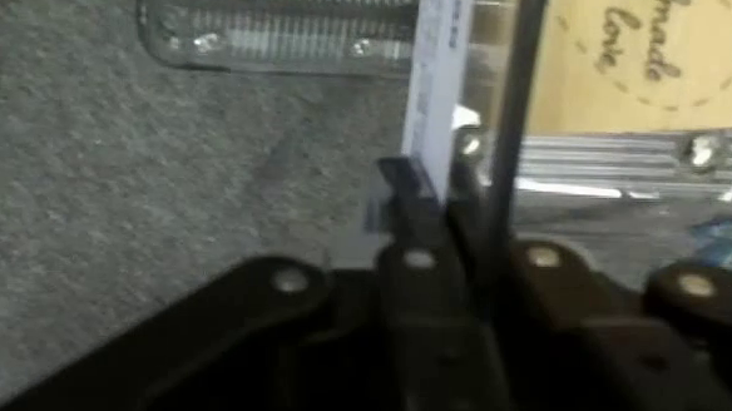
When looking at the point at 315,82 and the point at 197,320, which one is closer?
the point at 197,320

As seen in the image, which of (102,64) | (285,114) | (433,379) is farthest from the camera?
(285,114)

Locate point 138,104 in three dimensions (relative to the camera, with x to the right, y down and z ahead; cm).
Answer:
(-7.6, -3.3, 29.8)

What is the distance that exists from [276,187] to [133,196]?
0.049m

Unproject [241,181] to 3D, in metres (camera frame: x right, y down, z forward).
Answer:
(-0.043, -0.008, 0.317)

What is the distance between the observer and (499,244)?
13.7cm

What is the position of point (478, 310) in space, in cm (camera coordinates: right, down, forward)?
(1.5, 1.4, 13.0)

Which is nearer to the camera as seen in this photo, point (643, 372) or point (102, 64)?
point (643, 372)

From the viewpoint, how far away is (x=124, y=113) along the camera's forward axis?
0.298 meters

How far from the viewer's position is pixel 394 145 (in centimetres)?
32.7

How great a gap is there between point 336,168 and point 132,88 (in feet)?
0.251

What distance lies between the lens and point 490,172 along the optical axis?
0.141 meters

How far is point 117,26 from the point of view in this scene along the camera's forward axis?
28.8cm

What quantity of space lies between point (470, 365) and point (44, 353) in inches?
10.04

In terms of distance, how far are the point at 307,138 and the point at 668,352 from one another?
222mm

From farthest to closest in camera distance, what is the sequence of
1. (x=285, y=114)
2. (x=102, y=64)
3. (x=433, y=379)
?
(x=285, y=114), (x=102, y=64), (x=433, y=379)

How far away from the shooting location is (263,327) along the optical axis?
11.0cm

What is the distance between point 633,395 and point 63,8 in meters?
0.236

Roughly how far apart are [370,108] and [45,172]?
4.43 inches

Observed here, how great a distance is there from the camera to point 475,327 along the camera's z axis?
0.107 m

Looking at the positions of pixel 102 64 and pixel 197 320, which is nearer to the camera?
pixel 197 320

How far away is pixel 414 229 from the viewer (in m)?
0.141

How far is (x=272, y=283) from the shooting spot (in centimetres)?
11.8
